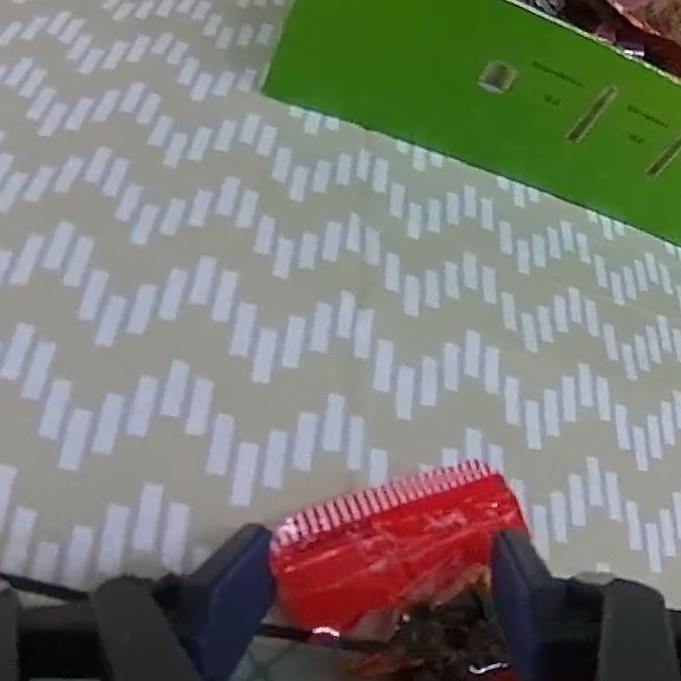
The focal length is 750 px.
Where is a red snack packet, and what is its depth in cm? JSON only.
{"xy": [389, 548], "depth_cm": 15.4}
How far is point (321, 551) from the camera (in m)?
0.15
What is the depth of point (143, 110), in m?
0.22
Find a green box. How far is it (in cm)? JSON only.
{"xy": [394, 44], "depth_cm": 23.3}
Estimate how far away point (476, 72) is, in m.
0.24
